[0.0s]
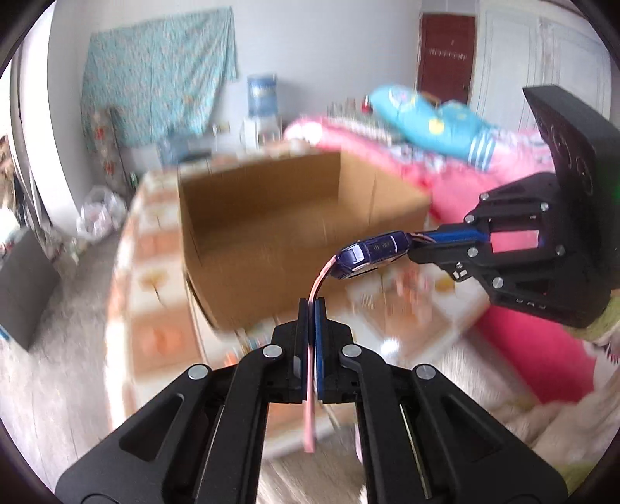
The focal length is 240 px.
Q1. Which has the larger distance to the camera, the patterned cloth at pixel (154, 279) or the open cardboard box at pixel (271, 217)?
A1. Between the patterned cloth at pixel (154, 279) and the open cardboard box at pixel (271, 217), the object deeper in the scene is the open cardboard box.

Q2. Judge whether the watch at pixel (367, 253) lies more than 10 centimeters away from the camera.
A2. Yep.

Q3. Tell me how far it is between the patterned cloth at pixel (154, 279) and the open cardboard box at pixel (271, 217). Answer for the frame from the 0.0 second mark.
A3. The real-world distance between the patterned cloth at pixel (154, 279) and the open cardboard box at pixel (271, 217) is approximately 23 centimeters.

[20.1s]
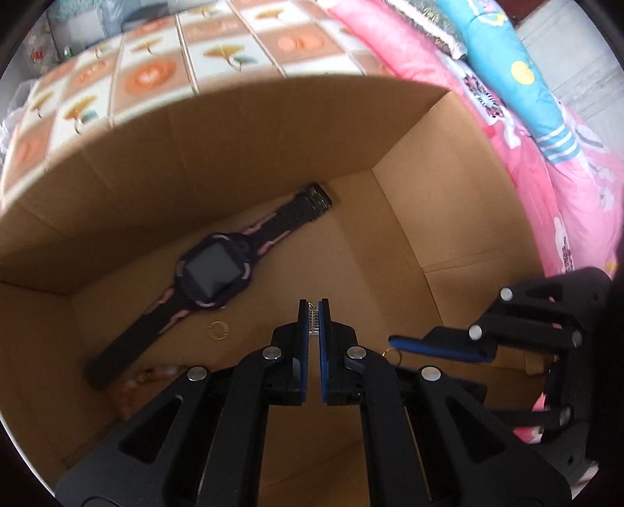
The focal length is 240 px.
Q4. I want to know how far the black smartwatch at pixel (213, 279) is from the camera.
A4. The black smartwatch at pixel (213, 279) appears at a camera distance of 14 centimeters.

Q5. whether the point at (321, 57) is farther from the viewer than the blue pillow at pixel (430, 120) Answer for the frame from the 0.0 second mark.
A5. Yep.

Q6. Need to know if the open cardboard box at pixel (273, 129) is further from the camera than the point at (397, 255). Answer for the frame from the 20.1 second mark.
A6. Nope.

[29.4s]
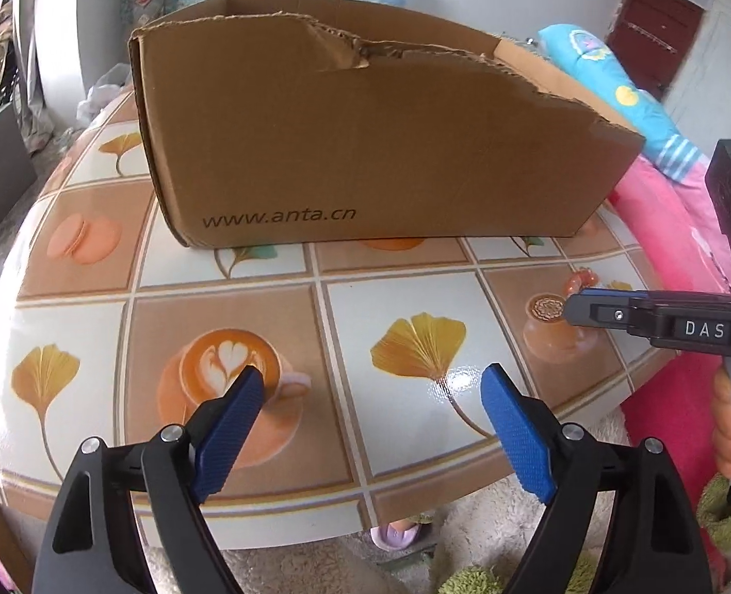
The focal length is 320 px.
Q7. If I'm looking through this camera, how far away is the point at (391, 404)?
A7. The range from the camera to the point at (391, 404) is 13 centimeters.

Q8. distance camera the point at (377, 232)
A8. The range from the camera to the point at (377, 232) is 18 centimeters.

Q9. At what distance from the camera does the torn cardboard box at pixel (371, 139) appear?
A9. The picture puts the torn cardboard box at pixel (371, 139) at a depth of 12 centimeters.

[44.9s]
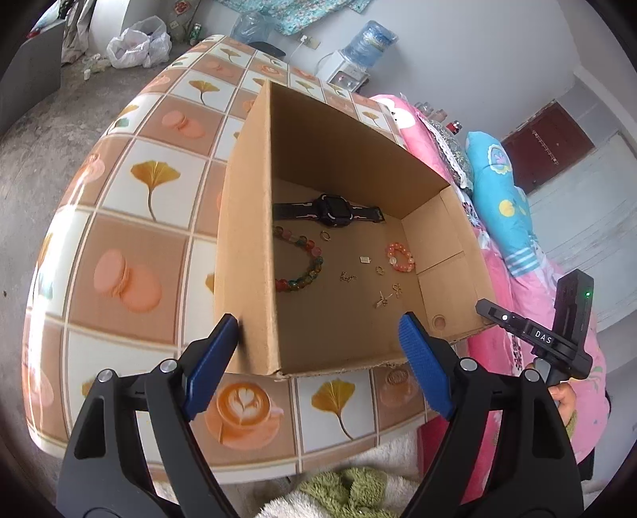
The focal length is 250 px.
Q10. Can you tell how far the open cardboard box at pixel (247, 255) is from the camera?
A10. The camera sees the open cardboard box at pixel (247, 255) at a depth of 13 centimeters.

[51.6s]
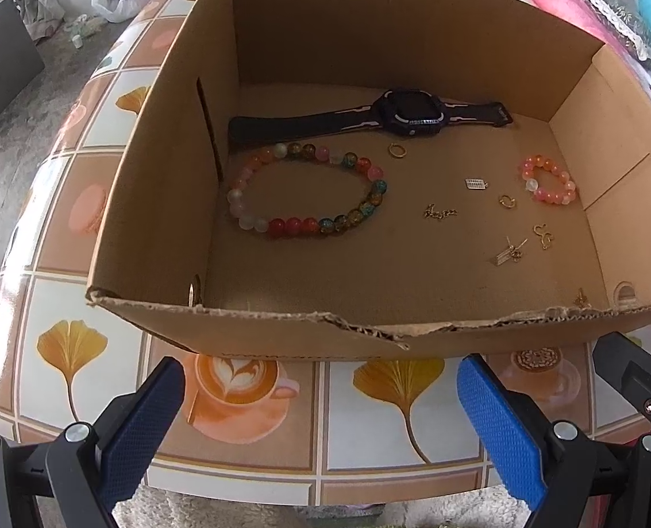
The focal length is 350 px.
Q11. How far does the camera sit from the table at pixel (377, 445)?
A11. The table at pixel (377, 445) appears at a camera distance of 17 centimeters.

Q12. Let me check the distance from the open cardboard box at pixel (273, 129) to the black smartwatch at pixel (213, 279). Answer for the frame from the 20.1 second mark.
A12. Measured point to point, the open cardboard box at pixel (273, 129) and the black smartwatch at pixel (213, 279) are 10 centimeters apart.

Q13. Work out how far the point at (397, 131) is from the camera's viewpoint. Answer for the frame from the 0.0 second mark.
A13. The point at (397, 131) has a depth from the camera of 76 centimeters.

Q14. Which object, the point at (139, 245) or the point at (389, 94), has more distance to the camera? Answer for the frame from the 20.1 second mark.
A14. Comparing the point at (389, 94) and the point at (139, 245), the more distant object is the point at (139, 245).

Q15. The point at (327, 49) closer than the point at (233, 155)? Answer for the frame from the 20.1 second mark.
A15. Nope.

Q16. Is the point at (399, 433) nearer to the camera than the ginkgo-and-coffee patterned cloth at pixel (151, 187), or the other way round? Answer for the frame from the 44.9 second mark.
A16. Checking the ginkgo-and-coffee patterned cloth at pixel (151, 187) against the point at (399, 433), the one with less depth is the ginkgo-and-coffee patterned cloth at pixel (151, 187).

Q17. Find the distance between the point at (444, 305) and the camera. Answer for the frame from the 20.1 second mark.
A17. From the lens, the point at (444, 305) is about 19 centimeters away.

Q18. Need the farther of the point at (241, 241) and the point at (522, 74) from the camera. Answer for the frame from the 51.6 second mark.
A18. Depth comparison of the point at (241, 241) and the point at (522, 74): the farther is the point at (522, 74).

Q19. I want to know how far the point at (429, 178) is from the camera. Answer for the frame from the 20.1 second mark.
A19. The distance between the camera and the point at (429, 178) comes out to 16 centimeters.

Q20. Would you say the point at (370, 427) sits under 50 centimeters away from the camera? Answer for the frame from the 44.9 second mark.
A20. Yep.

